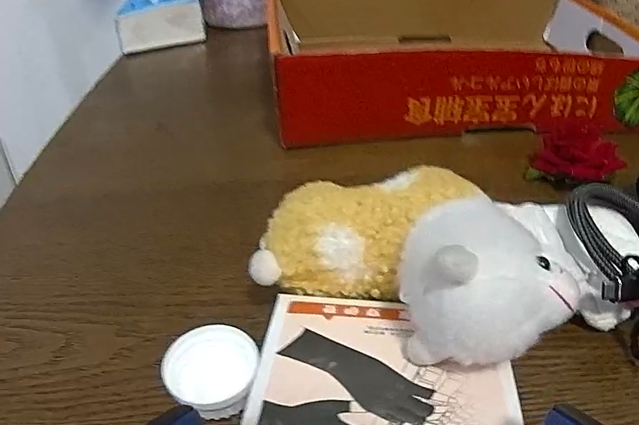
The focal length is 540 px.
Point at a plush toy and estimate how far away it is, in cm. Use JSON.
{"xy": [483, 292], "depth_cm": 17.1}
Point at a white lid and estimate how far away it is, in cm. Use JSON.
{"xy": [208, 367], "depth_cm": 21.1}
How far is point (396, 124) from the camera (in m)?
0.37
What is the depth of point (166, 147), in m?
0.38
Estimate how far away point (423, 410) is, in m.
0.18
